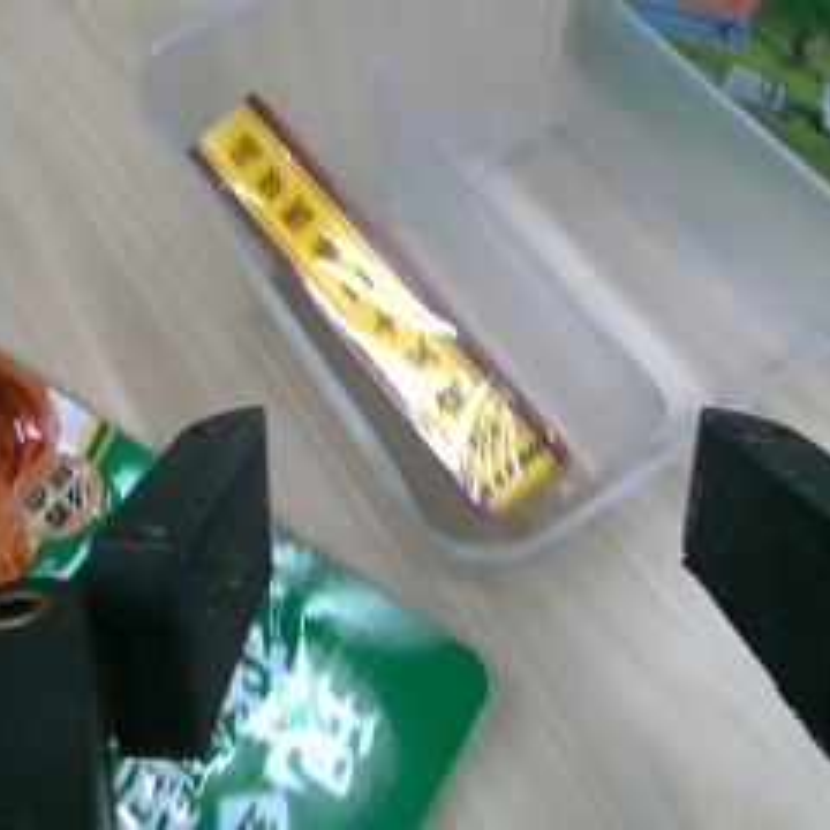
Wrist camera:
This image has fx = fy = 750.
Let's figure out how wide the yellow strip at (499, 458) is.
=> about 0.7 inches
